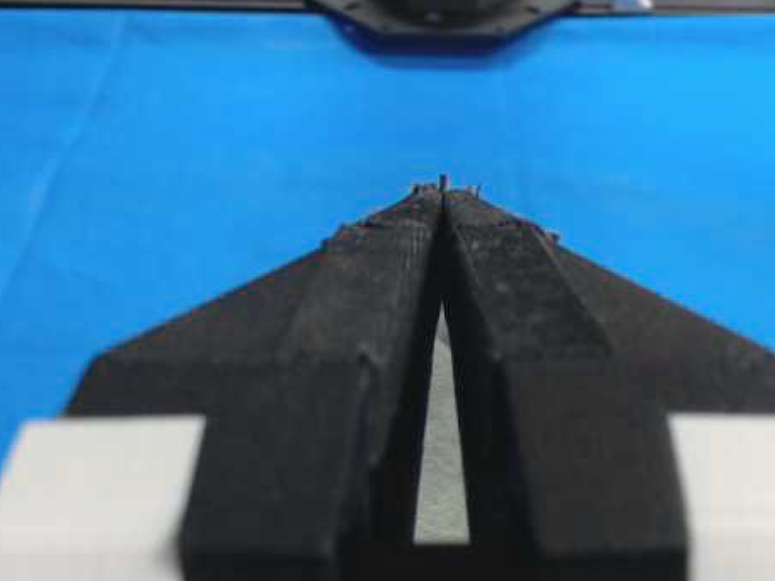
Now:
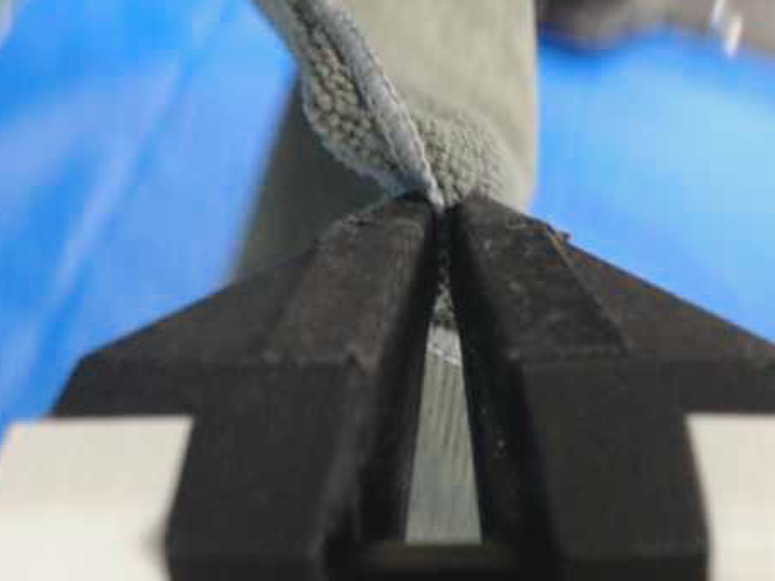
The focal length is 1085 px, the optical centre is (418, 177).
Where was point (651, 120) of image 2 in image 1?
[587, 86]
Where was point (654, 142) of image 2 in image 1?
[596, 103]
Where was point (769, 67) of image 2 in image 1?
[693, 19]
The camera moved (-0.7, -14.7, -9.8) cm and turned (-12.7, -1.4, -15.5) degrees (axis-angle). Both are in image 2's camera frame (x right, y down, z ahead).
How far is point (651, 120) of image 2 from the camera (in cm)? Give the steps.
In image 1: (587, 86)
Lens distortion: small
Without the rotation = (587, 86) rotated by (12.7, 1.4, 15.5) degrees = (674, -107)
Parallax in y = -107 - 120 = -227 px
Pixels from centre = -107 - 177 = -284 px
Depth = (focal length * move down - pixels from centre * move ahead) / parallax = (1085 * (-14.7) - (-284) * (-9.8)) / (-227) = (-15949.5 - 2783.2) / (-227) = -18732.7 / (-227) = 82.5 cm
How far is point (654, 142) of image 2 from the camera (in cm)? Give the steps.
In image 1: (596, 103)
Lens distortion: small
Without the rotation = (596, 103) rotated by (12.7, 1.4, 15.5) degrees = (677, -87)
Parallax in y = -87 - 142 = -229 px
Pixels from centre = -87 - 177 = -264 px
Depth = (focal length * move down - pixels from centre * move ahead) / parallax = (1085 * (-14.7) - (-264) * (-9.8)) / (-229) = (-15949.5 - 2587.2) / (-229) = -18536.7 / (-229) = 80.9 cm
